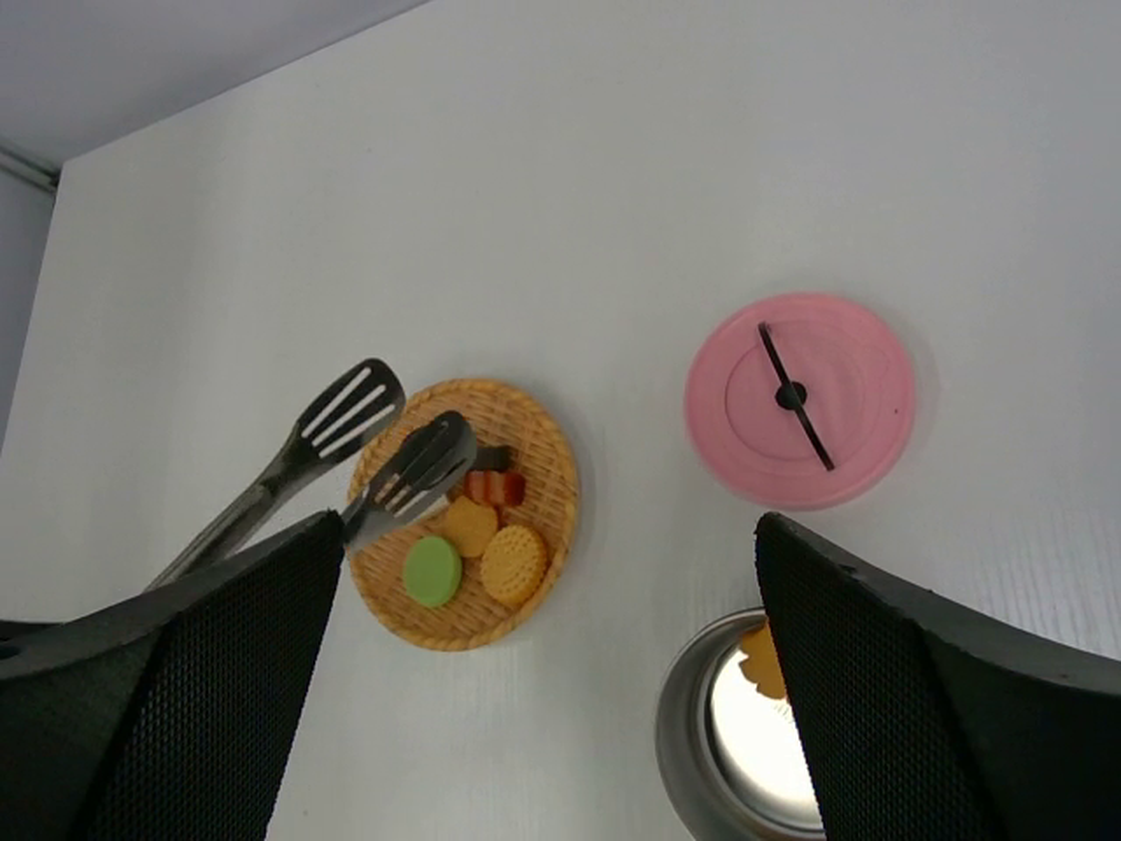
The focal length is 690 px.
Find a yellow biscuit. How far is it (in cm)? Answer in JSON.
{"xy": [515, 559], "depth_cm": 41.4}
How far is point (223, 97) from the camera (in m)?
0.72
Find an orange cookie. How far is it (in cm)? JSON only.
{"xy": [761, 670], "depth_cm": 34.9}
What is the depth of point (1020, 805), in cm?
6.5
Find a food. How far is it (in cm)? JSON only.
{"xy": [493, 489], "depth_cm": 43.0}
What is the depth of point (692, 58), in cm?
48.1
